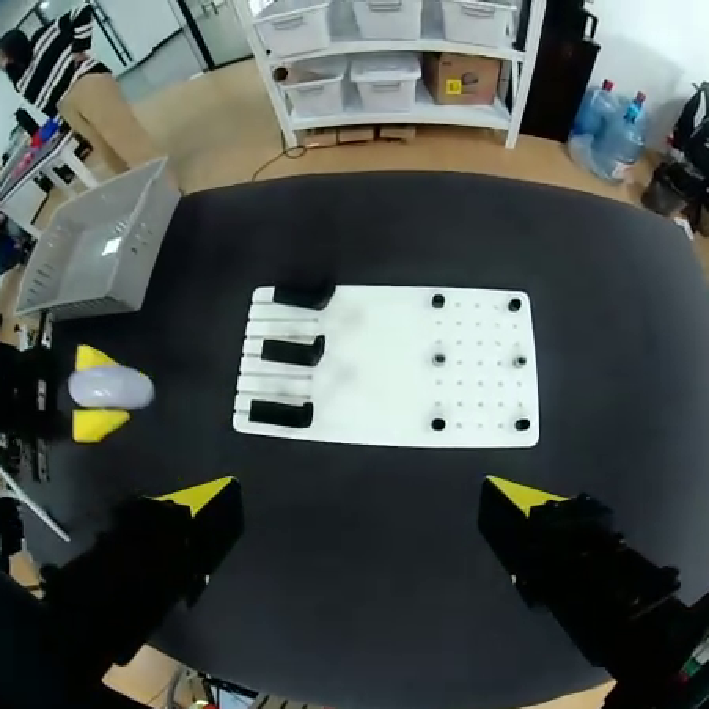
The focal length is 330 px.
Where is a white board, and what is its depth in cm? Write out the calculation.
Pixel: (379, 389)
Endpoints: (385, 444), (389, 286)
Apparent size = √((389 - 385)² + (444 - 286)²) = 158 px
Physical size ≈ 15.7 cm
Distance = focal length × physical size / apparent size = 330 × 15.7 / 158 = 32.8 cm
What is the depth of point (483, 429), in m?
0.289
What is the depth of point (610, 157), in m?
1.074
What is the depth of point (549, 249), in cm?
33.7
